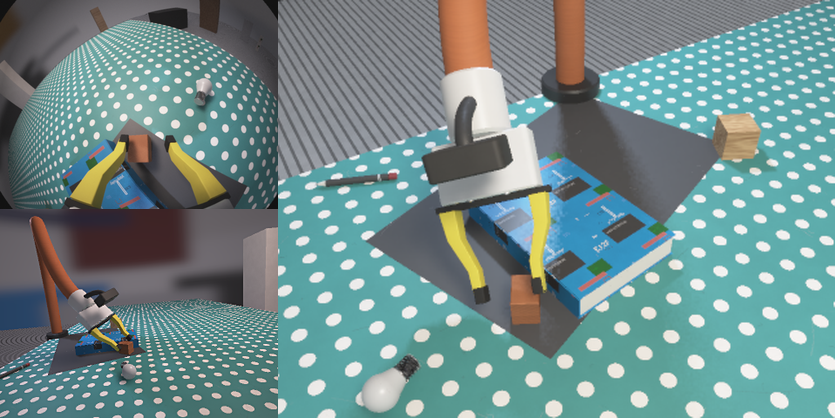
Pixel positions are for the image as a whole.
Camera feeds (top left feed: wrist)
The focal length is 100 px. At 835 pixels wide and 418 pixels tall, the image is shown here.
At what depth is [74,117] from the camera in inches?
8.31

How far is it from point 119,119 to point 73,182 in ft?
0.467

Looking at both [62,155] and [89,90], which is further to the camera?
[89,90]

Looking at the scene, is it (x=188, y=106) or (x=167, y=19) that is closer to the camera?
(x=188, y=106)

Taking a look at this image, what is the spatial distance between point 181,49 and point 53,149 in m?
0.441

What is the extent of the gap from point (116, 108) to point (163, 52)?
19.0cm

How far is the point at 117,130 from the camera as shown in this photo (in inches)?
6.56

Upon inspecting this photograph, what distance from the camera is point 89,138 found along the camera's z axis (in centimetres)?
17.3

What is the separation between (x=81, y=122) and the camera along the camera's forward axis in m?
0.196

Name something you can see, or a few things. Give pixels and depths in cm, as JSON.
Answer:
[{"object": "bulb", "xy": [203, 90], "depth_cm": 13.7}, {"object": "book", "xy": [119, 187], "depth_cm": 9.5}, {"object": "block", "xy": [139, 149], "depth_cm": 11.4}]

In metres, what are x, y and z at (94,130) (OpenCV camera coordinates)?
(-0.085, 0.050, 0.178)

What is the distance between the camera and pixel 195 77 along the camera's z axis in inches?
7.08

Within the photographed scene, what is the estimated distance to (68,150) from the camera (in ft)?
0.557

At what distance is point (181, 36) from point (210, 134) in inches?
12.77

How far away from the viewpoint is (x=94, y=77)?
0.263 metres

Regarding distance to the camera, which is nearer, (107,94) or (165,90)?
(165,90)

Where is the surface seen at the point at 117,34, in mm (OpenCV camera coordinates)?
(-107, -344, 412)

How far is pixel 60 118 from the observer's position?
224 mm
